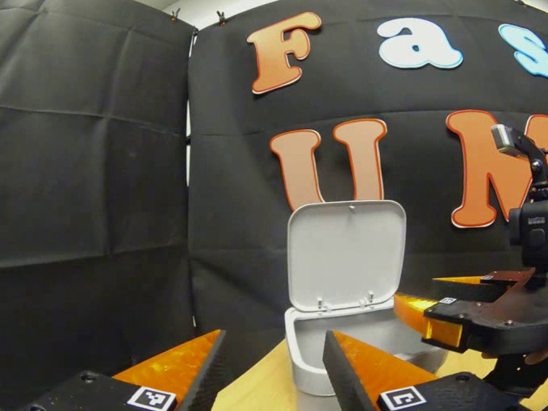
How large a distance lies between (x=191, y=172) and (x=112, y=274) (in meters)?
0.475

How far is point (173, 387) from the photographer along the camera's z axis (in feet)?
0.240

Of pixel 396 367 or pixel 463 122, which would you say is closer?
pixel 396 367

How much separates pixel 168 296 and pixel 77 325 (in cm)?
34.1

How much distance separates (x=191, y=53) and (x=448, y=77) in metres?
1.017

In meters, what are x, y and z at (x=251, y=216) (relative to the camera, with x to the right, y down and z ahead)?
(-0.072, 0.041, 0.820)

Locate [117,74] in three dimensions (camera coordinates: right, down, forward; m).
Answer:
(-0.493, -0.475, 0.610)

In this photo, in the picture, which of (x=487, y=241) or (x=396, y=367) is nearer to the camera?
(x=396, y=367)

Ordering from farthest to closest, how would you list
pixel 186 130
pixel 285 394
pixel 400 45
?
pixel 186 130 > pixel 400 45 > pixel 285 394

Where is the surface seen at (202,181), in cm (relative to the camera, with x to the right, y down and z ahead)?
(-24.7, -9.5, 86.3)

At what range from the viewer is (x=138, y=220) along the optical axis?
2.281 feet

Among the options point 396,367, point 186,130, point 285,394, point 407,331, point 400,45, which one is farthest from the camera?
point 186,130

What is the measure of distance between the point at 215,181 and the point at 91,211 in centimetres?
42.0

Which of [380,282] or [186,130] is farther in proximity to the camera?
[186,130]

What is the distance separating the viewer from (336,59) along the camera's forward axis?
683 millimetres

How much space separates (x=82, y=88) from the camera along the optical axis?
20.01 inches

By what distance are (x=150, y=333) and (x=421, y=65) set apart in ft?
4.046

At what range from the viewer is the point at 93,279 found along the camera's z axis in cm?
53.7

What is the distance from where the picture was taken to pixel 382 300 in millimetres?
437

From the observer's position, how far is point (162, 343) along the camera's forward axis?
68.8 cm

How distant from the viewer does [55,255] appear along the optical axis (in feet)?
1.477

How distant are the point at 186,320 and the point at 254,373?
36.5 centimetres

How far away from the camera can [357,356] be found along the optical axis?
10.6 cm
